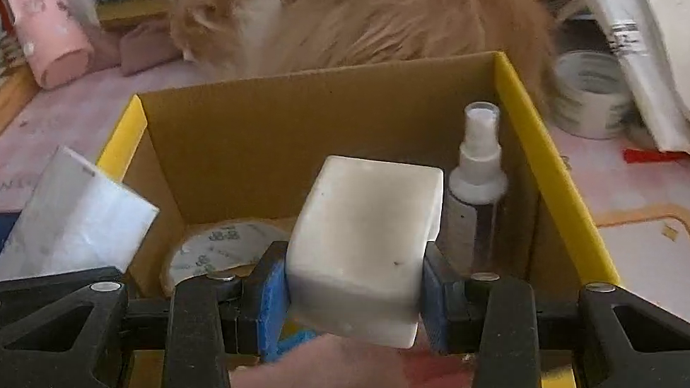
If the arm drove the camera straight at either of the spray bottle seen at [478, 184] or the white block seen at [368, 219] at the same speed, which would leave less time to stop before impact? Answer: The white block.
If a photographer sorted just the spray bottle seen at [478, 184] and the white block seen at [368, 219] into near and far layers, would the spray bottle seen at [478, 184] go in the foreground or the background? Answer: The background.
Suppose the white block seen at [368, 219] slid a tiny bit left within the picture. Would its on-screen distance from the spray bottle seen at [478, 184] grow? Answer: Yes.
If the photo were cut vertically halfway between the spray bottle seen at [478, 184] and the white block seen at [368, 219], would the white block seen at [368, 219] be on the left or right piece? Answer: Left.
